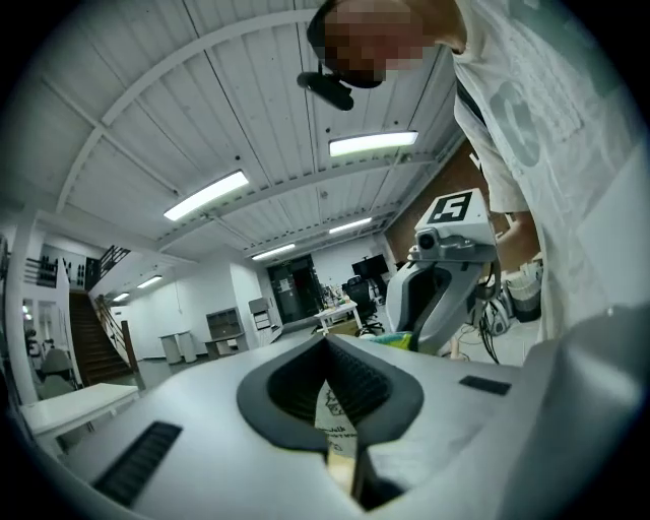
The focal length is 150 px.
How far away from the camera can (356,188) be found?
3.123 m

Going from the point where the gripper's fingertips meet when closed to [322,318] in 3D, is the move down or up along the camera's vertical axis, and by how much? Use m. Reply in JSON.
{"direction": "down", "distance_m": 0.786}

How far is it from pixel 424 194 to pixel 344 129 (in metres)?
2.693

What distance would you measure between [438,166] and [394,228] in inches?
106.52

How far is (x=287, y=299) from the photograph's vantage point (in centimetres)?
471.1

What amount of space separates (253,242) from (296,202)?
1819mm

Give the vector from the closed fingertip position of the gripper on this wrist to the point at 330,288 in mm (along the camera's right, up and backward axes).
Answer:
(160, -617, -3494)

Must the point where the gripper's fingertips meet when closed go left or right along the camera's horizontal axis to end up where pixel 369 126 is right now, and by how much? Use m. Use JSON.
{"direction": "right", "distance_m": 0.618}

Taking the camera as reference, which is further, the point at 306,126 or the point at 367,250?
the point at 367,250

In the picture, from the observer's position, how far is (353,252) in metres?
4.928

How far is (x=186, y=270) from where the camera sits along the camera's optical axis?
321.1cm

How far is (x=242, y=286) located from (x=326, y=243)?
2741mm

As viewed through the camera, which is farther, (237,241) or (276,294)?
(276,294)

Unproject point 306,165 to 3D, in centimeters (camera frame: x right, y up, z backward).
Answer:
(-26.1, 145.2, -208.9)

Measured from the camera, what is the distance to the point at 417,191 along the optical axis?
3.253 metres

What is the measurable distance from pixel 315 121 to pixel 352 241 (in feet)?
12.618

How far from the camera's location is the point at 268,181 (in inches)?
84.64

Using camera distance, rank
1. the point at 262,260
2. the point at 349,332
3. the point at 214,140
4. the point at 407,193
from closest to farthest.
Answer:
the point at 214,140 < the point at 349,332 < the point at 407,193 < the point at 262,260

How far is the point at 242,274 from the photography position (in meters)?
3.825

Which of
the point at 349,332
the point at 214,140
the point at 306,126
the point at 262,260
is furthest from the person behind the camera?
the point at 262,260

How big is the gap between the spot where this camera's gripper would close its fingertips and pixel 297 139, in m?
2.210

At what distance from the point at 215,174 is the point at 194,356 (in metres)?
4.142

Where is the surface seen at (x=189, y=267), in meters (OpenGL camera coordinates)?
(-3.481, -0.175, -3.236)

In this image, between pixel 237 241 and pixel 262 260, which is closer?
pixel 237 241

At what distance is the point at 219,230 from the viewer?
283.8 centimetres

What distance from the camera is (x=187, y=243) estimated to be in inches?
106.53

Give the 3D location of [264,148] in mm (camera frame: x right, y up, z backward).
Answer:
(-732, 1396, -1587)
